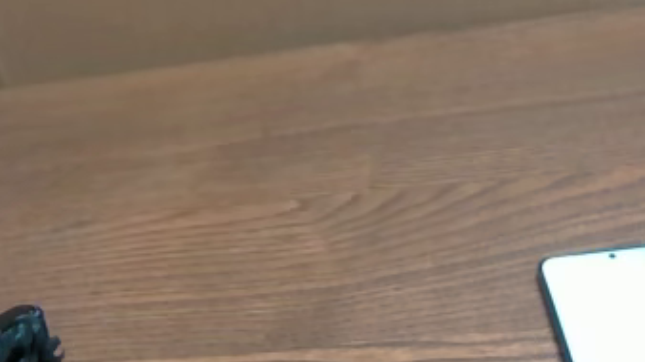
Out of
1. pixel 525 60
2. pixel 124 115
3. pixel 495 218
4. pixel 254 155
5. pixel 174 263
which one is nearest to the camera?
pixel 495 218

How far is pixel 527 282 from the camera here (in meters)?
0.32

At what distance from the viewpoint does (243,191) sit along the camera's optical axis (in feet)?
1.43

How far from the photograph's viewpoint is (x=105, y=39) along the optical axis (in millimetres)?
658

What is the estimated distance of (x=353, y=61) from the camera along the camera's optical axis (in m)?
0.57

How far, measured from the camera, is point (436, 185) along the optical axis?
0.40 m

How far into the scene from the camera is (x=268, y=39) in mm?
633

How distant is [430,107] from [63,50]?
42.1 cm

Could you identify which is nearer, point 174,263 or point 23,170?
point 174,263

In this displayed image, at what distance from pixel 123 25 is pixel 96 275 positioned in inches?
13.57

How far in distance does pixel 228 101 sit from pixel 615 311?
36.9 cm

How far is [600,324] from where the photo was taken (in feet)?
0.92

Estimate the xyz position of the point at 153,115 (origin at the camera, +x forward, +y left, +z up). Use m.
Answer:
(0.558, 0.150, 0.060)

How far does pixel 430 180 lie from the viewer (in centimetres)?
40.3

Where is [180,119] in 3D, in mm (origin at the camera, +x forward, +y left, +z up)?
(541, 122, 54)

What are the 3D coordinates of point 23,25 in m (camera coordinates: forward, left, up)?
(0.662, 0.318, 0.167)

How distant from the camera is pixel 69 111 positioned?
60.1cm

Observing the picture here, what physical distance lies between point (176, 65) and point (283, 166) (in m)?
0.28

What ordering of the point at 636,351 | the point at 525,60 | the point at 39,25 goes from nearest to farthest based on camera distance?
the point at 636,351
the point at 525,60
the point at 39,25

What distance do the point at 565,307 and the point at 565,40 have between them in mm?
314

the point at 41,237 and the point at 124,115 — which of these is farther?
the point at 124,115

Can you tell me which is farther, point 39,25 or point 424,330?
point 39,25

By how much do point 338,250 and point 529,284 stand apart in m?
0.11
